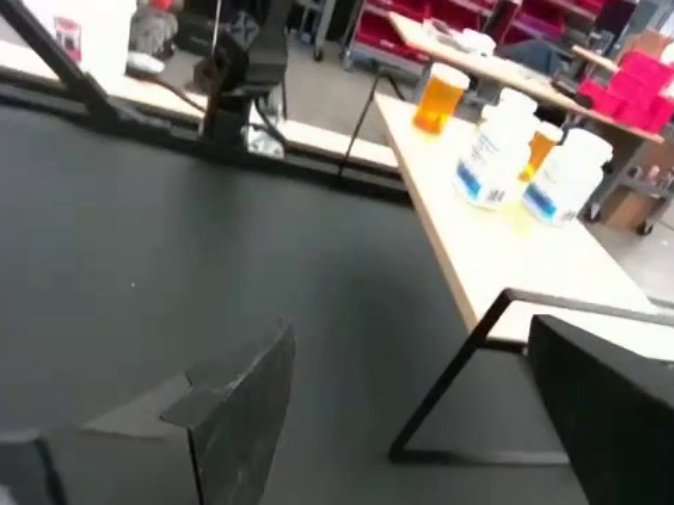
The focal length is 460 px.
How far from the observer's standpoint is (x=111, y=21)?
2009 millimetres

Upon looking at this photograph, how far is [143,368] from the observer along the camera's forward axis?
0.347m

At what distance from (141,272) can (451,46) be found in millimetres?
2510

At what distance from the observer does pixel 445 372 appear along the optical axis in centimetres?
29.0

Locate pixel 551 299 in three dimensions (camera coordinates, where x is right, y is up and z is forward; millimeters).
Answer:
(125, -27, 255)

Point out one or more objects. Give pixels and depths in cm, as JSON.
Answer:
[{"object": "shelf", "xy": [532, 267], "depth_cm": 35.2}]

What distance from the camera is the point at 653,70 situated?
8.128 ft

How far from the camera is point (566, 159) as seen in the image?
40.3 cm

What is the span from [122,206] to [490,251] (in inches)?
14.32

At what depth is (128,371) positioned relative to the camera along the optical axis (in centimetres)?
34.2

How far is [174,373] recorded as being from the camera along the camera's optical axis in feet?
1.153

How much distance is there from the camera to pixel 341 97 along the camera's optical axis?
344.7 cm

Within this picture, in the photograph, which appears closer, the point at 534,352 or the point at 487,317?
the point at 534,352

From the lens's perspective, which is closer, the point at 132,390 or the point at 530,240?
the point at 132,390

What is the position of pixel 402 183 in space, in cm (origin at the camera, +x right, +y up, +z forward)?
(10.1, 10.6, 68.9)

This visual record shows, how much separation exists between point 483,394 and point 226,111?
1.485 feet

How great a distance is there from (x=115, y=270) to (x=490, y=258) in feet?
1.049

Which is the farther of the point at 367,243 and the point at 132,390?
the point at 367,243
